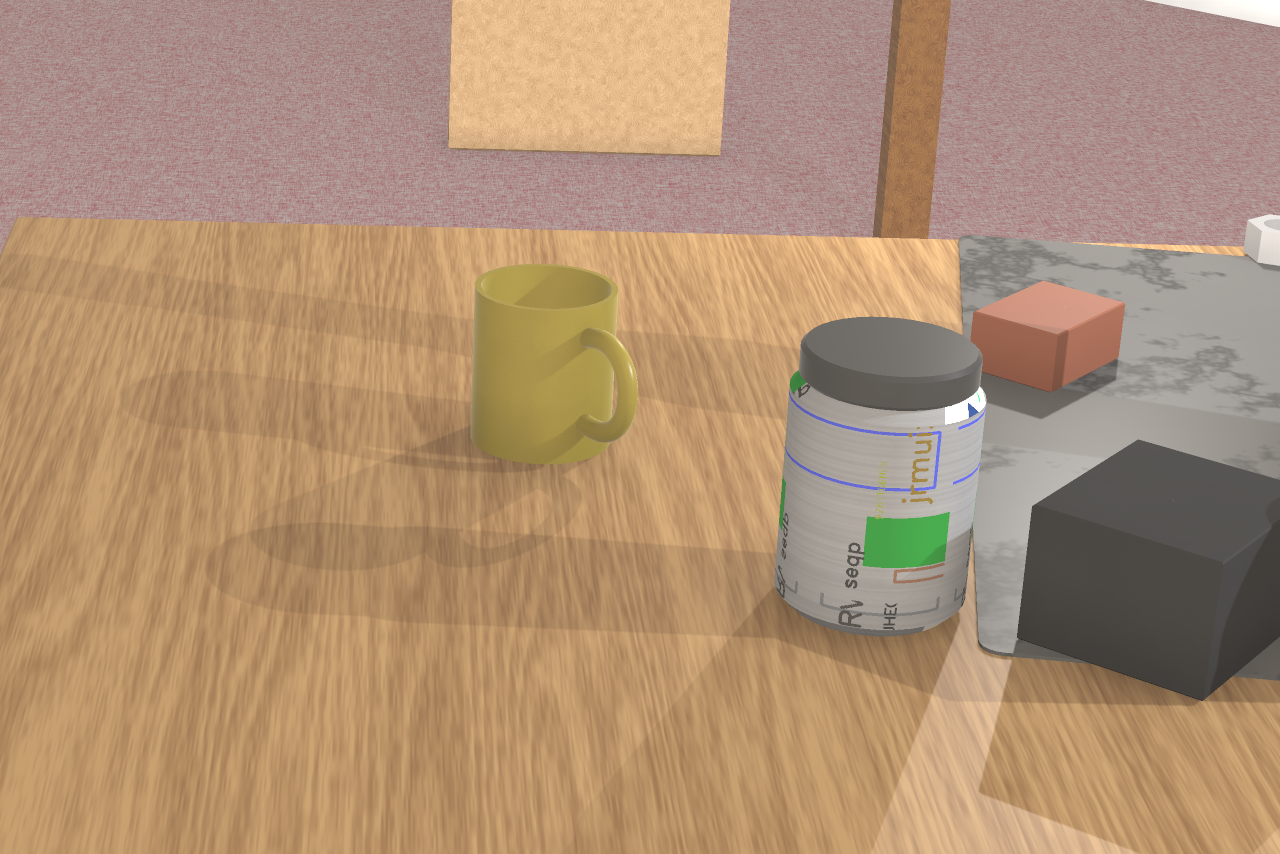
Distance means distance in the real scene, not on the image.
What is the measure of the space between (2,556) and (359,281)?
405 millimetres

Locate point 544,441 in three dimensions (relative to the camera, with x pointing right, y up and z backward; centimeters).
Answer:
(-4.6, -0.7, -128.6)

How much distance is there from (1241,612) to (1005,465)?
0.232 metres

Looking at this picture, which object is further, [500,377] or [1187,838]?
[500,377]

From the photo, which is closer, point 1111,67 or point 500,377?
point 500,377

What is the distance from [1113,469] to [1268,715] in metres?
0.129

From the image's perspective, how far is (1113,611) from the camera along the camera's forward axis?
3.620 ft

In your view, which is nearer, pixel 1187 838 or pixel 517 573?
pixel 1187 838

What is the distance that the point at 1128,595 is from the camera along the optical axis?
1.097 m

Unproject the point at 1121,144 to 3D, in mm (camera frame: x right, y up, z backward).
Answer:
(765, 449, -4254)

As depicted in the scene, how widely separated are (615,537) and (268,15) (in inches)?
145.04

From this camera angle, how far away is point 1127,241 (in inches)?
148.79

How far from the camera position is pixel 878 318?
1.155m

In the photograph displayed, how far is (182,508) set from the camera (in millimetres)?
1220

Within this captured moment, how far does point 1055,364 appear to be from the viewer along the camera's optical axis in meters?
1.405

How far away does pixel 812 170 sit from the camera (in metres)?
4.028

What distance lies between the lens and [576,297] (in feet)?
4.345
